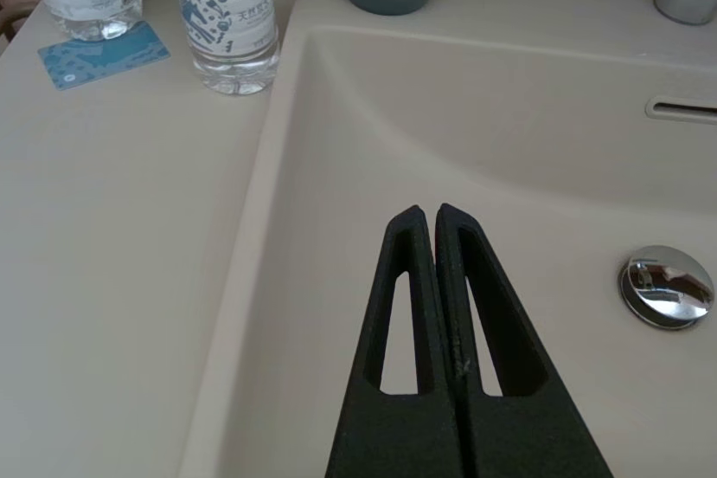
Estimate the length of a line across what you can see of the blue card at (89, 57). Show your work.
Real size ≈ 8.8 cm
Opposite edges: (47, 71), (158, 36)
Size in pixels = sqrt((158 - 47)^2 + (71 - 36)^2) = 116 px
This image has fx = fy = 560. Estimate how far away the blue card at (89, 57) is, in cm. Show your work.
Distance = focal length * real size / size in pixels = 560 * 8.8 / 116 = 42.5 cm
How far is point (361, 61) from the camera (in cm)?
41.3
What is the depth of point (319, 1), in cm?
41.7
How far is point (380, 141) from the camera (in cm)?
44.3
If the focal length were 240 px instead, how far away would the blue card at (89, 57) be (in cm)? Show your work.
Distance = focal length * real size / size in pixels = 240 * 8.8 / 116 = 18.2 cm
